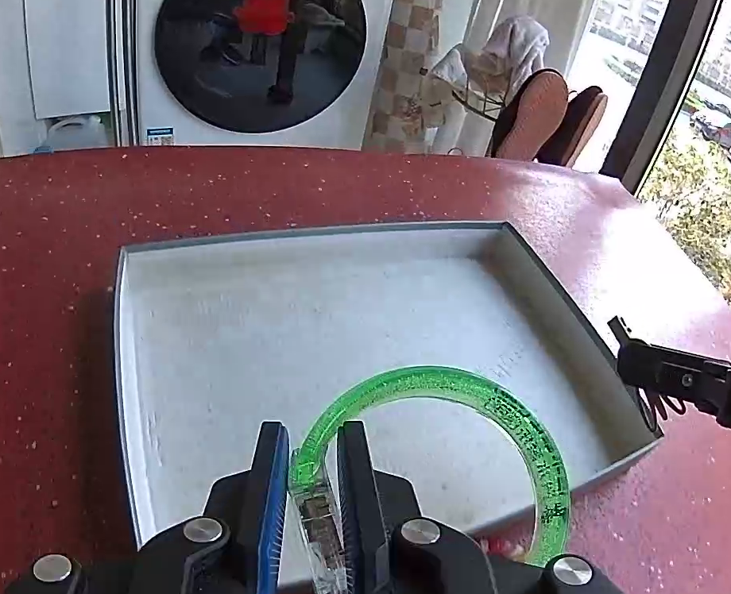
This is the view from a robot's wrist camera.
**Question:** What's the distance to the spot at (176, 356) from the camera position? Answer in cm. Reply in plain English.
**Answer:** 26.3 cm, roughly.

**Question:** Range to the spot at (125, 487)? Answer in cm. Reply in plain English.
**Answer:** Around 20.4 cm.

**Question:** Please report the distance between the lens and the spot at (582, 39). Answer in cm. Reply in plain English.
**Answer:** It's roughly 96.3 cm from the lens.

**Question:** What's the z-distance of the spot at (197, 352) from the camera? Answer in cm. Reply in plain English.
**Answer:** Approximately 26.8 cm.

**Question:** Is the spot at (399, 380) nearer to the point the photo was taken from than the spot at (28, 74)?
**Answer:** Yes.

